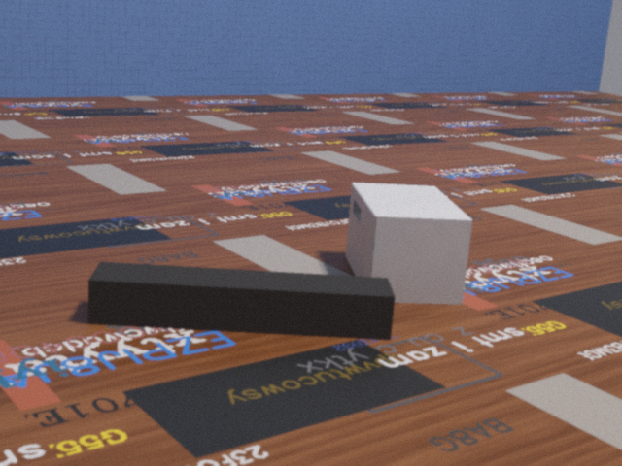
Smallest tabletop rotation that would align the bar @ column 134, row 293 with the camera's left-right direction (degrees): 2
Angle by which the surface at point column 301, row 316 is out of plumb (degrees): 0
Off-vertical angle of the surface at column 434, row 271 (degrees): 0
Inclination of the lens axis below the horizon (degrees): 15
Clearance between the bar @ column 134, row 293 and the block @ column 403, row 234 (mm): 21
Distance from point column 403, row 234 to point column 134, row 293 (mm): 121
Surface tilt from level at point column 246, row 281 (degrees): 0
